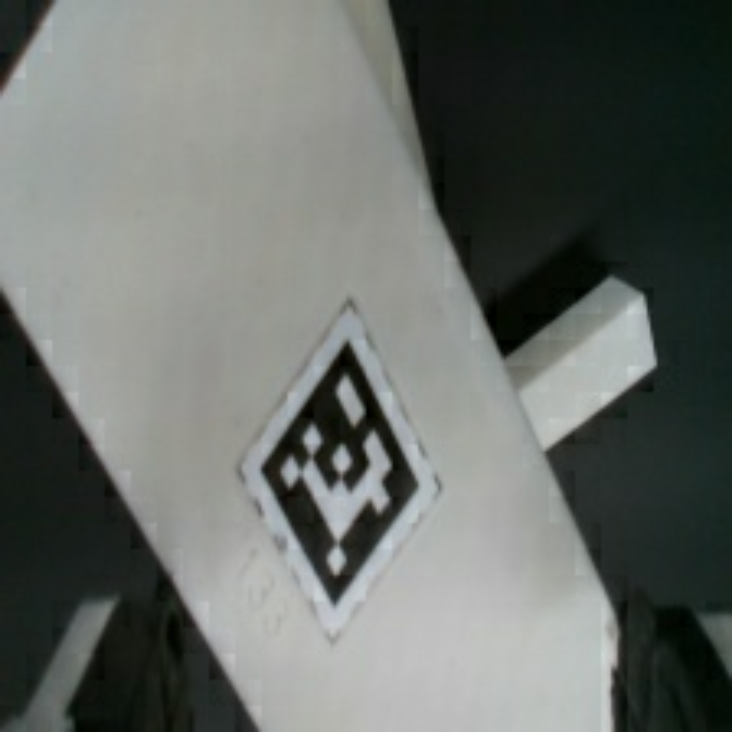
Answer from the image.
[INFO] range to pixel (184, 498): 88 millimeters
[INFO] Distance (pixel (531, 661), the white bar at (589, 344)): 155 millimeters
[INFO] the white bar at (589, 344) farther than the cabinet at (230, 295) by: 146 millimeters
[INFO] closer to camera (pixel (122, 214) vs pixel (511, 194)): pixel (122, 214)
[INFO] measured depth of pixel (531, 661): 96 millimeters
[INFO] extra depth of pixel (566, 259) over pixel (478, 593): 163 millimeters
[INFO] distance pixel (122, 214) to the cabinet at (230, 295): 18 millimeters
